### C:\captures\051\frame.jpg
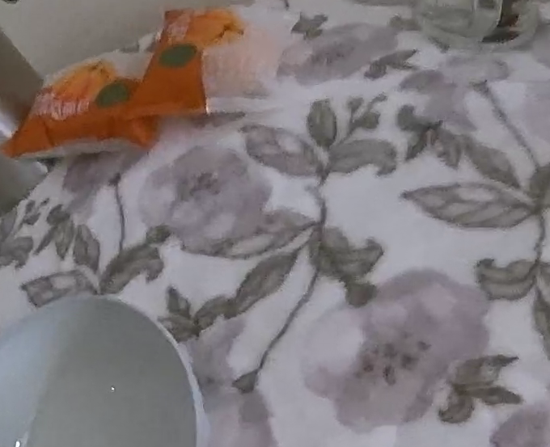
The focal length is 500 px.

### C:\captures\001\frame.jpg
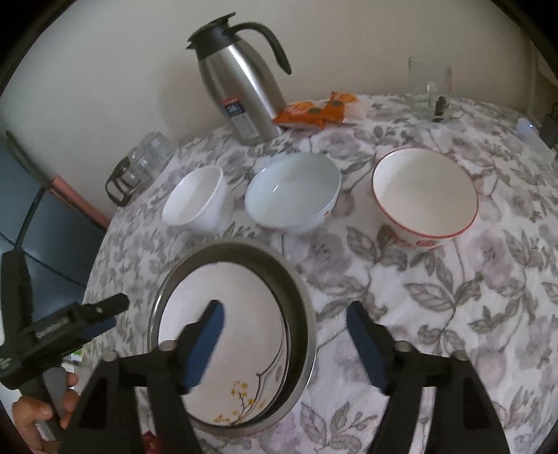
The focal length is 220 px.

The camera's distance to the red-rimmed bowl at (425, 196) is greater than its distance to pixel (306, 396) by 0.047 m.
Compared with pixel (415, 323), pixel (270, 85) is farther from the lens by 0.145 m.
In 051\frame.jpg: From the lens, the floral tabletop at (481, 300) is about 0.190 m away.
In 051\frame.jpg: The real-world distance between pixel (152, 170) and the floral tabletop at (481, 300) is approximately 0.189 m.
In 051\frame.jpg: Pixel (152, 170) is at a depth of 0.282 m.
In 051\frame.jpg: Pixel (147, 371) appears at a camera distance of 0.168 m.
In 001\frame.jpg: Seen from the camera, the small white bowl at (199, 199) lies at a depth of 0.352 m.
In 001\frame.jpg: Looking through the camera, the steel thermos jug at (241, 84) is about 0.290 m away.
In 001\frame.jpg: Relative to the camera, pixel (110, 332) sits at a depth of 0.324 m.
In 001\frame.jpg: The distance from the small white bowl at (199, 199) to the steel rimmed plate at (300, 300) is 0.264 m.
